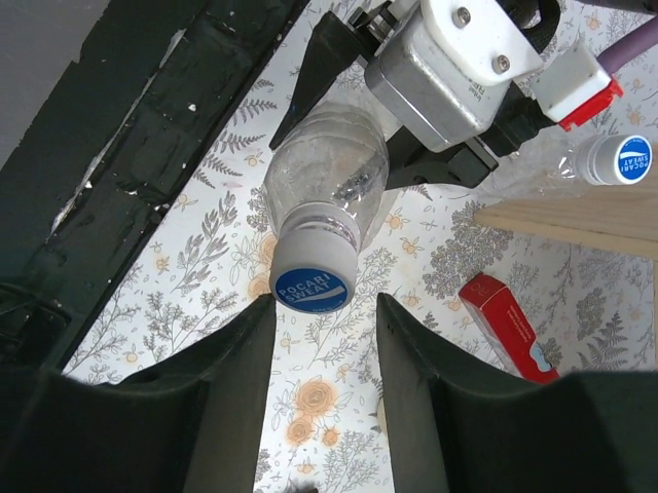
From the lens, the point at [50, 395] is about 3.5 centimetres away.
Between the point at [345, 253] and the point at [455, 258], the one lying at greater depth is the point at [455, 258].
The range from the camera to the point at [598, 221] is 33.2 centimetres.
The distance between the lens and the point at [492, 217] is 42.9 centimetres.
Of the pair the point at [528, 47] and the point at [0, 350], the one farther out is the point at [0, 350].
A straight line from the point at [345, 253] to the point at [528, 47] would be 9.6 centimetres long.
